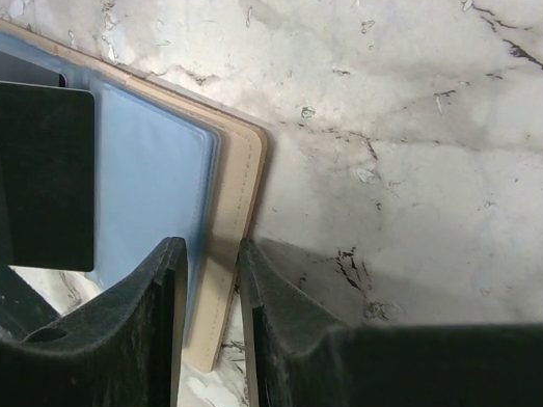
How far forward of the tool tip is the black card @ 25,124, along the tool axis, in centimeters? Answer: about 4.4 cm
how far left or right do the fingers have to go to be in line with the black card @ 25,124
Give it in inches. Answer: left: 2.7 in
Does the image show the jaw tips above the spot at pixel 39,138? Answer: no
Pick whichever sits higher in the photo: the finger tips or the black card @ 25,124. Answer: the black card @ 25,124
